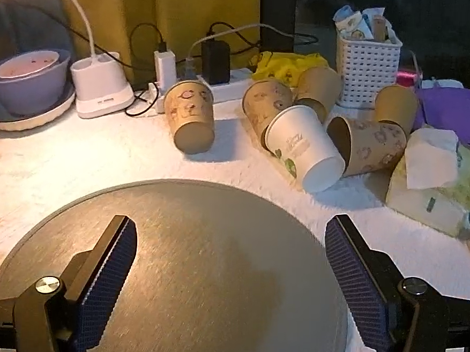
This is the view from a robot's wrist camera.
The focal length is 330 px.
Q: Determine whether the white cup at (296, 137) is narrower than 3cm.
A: No
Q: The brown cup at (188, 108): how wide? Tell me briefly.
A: 6.1cm or so.
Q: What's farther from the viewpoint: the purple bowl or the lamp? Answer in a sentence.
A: The lamp lies farther out.
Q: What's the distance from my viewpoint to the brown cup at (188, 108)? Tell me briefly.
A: Maybe 41.4cm.
